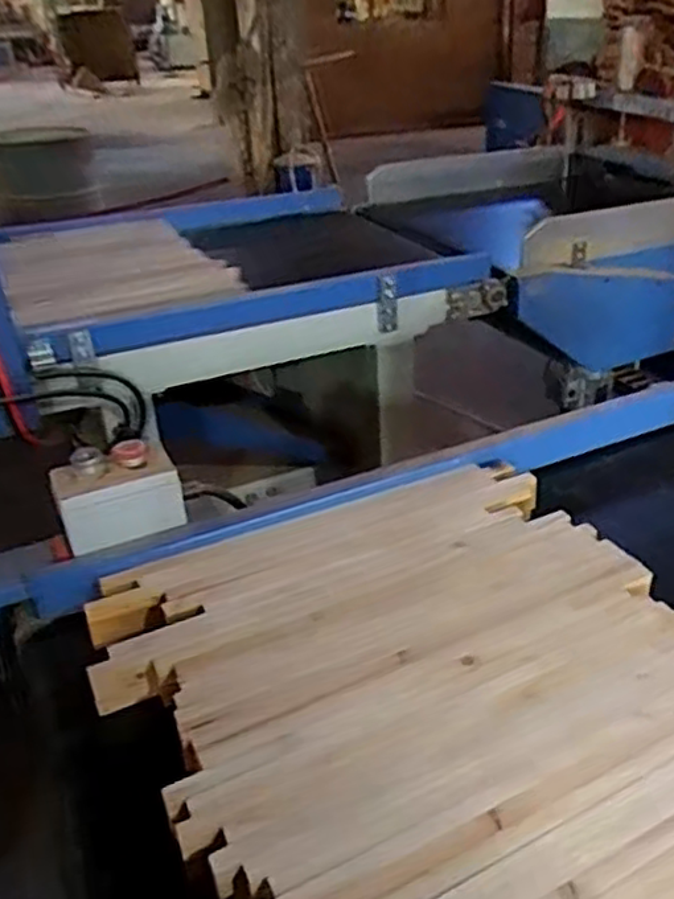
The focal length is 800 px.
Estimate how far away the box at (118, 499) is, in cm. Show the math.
Opposite edges: (58, 515), (180, 480)
Actual size ≈ 14.1 cm
Apparent size = √((180 − 58)² + (515 − 480)²) = 127 px
Distance from the camera = focal length × actual size / apparent size = 800 × 14.1 / 127 = 88.8 cm
